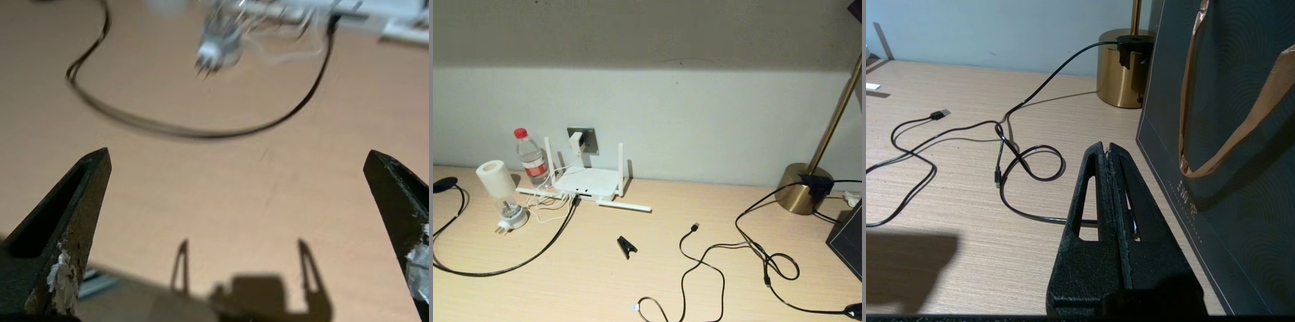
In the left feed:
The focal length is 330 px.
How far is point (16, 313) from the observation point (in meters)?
0.06

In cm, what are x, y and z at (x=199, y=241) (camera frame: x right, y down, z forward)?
(-1.5, 7.8, 32.2)

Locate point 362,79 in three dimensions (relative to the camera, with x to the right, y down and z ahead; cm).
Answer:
(19.5, -10.8, 44.5)

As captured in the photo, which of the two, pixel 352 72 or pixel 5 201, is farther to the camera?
pixel 352 72

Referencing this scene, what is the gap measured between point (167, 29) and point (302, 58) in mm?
216

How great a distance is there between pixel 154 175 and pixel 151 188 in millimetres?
17

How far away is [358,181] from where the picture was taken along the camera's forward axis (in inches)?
13.88

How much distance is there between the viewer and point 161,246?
32.0cm

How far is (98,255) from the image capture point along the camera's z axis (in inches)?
12.55

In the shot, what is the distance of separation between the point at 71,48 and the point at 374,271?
0.50 metres

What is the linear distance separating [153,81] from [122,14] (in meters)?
0.19

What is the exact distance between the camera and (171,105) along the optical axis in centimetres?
43.0

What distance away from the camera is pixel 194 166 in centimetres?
37.3

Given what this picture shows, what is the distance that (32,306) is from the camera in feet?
0.21

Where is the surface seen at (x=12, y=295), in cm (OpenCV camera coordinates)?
(-3.9, 2.6, 6.2)

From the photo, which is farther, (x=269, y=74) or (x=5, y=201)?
(x=269, y=74)

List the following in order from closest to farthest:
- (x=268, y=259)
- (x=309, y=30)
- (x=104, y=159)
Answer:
(x=104, y=159), (x=268, y=259), (x=309, y=30)

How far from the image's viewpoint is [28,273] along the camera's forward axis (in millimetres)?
67

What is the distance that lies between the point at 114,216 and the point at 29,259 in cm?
28.1

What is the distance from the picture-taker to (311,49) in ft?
1.58

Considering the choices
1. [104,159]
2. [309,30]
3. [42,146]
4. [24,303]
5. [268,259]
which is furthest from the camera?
[309,30]

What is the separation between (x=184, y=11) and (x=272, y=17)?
14.4cm

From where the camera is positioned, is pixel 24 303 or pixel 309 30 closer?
pixel 24 303
